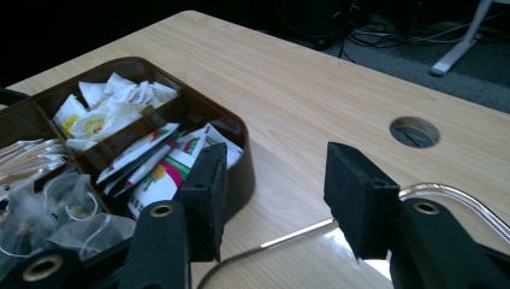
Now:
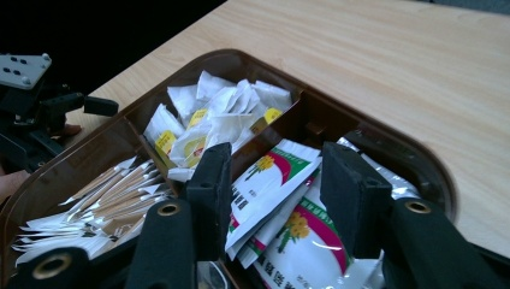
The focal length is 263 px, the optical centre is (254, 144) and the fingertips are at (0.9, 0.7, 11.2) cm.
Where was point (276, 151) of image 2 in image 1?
[158, 129]
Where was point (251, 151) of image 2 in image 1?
[141, 130]
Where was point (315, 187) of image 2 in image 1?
[177, 148]
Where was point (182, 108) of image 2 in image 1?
[90, 99]
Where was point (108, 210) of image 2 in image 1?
[7, 170]
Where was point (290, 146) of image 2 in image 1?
[168, 125]
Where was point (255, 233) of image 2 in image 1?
[126, 175]
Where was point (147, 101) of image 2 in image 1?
[58, 92]
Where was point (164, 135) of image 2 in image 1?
[70, 118]
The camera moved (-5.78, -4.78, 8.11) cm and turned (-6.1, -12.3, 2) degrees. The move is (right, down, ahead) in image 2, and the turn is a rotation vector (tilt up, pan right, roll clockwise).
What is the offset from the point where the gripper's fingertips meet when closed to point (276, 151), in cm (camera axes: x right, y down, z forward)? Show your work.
In image 1: (158, 129)
Lens distortion: small
Corrected for the turn = (158, 129) rotated by (6.1, 12.3, -2) degrees = (217, 104)
Parallax in x = 217 - 276 = -59 px
Pixels from centre = 217 - 254 = -37 px
Depth = (focal length * move right - pixels from centre * move ahead) / parallax = (263 * (-5.78) - (-37) * 8.11) / (-59) = (-1520.14 - (-300.07)) / (-59) = -1220.07 / (-59) = 20.7 cm
Right of the camera = (x - centre x) * depth / focal length = (276 - 254) * 20.7 / 263 = 1.7 cm
Down from the camera = (y - centre y) * depth / focal length = (151 - 144) * 20.7 / 263 = 0.6 cm
From the fingertips = (right, down, depth) - fingertips = (1.7, 0.6, 20.7) - (0.9, 0.7, 11.2) = (0.8, -0.1, 9.5) cm
Is that point where the fingertips would close? no
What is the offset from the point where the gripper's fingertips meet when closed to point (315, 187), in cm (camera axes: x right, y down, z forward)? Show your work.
In image 1: (177, 148)
Lens distortion: small
Corrected for the turn = (177, 148) rotated by (6.1, 12.3, -2) degrees = (235, 122)
Parallax in x = 235 - 315 = -80 px
Pixels from centre = 235 - 254 = -19 px
Depth = (focal length * move right - pixels from centre * move ahead) / parallax = (263 * (-5.78) - (-19) * 8.11) / (-80) = (-1520.14 - (-154.09)) / (-80) = -1366.05 / (-80) = 17.1 cm
Right of the camera = (x - centre x) * depth / focal length = (315 - 254) * 17.1 / 263 = 4.0 cm
Down from the camera = (y - centre y) * depth / focal length = (187 - 144) * 17.1 / 263 = 2.8 cm
From the fingertips = (right, down, depth) - fingertips = (4.0, 2.8, 17.1) - (0.9, 0.7, 11.2) = (3.1, 2.1, 5.9) cm
Is that point where the fingertips would close? no
